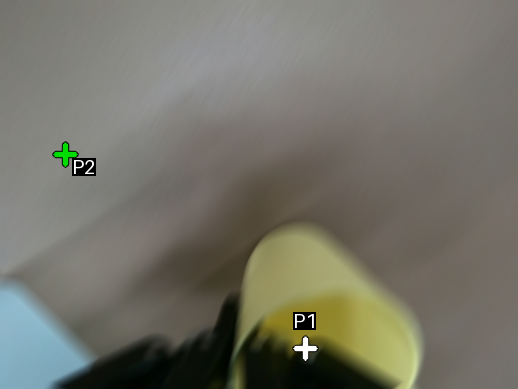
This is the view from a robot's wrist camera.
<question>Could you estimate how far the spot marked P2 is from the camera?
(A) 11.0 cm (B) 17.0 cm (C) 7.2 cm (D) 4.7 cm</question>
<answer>B</answer>
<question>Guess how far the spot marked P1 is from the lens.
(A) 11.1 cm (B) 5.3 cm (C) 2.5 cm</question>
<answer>A</answer>
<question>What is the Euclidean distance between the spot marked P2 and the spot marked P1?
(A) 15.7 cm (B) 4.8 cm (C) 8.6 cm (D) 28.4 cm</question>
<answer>A</answer>
